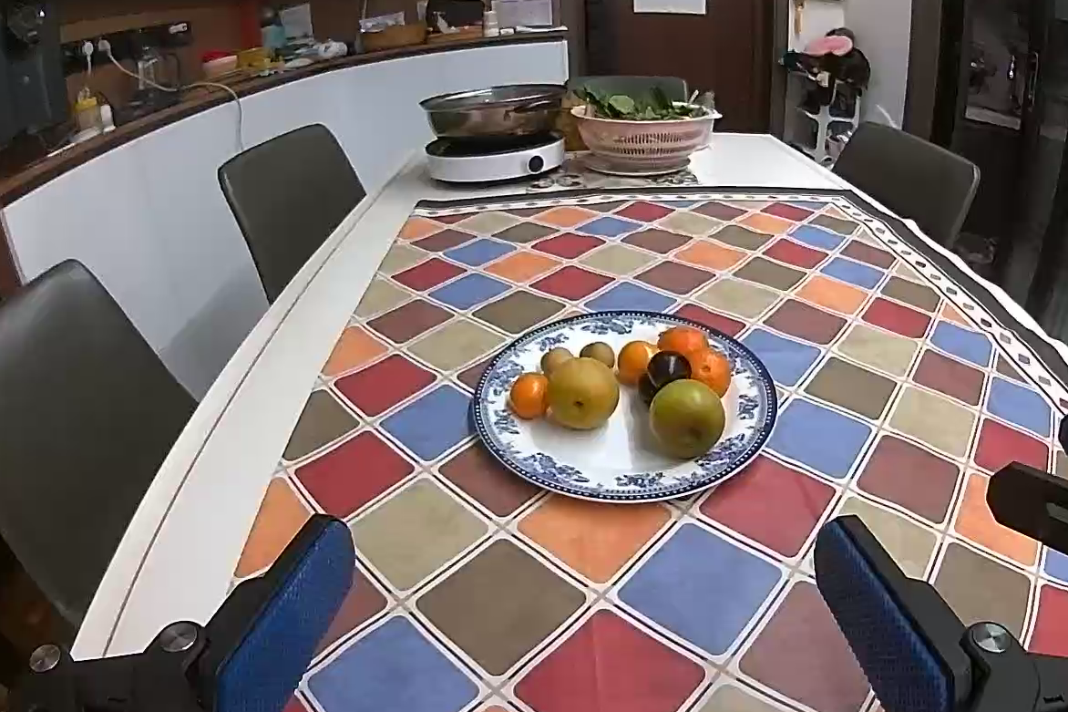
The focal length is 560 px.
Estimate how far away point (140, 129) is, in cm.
80.2
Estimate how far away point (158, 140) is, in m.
0.86
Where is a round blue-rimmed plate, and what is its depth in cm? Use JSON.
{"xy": [613, 463], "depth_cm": 35.7}
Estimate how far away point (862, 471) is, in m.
0.34
